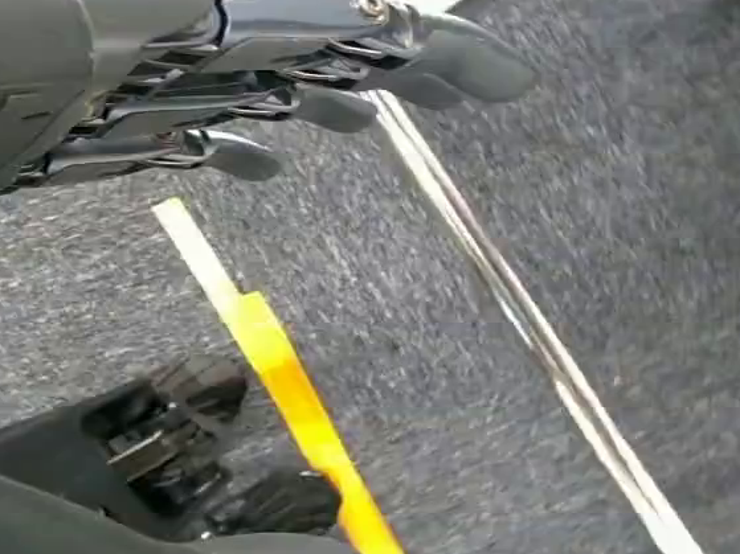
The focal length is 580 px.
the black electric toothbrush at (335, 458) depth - Not found
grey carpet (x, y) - (715, 254)
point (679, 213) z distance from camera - 55.3 cm
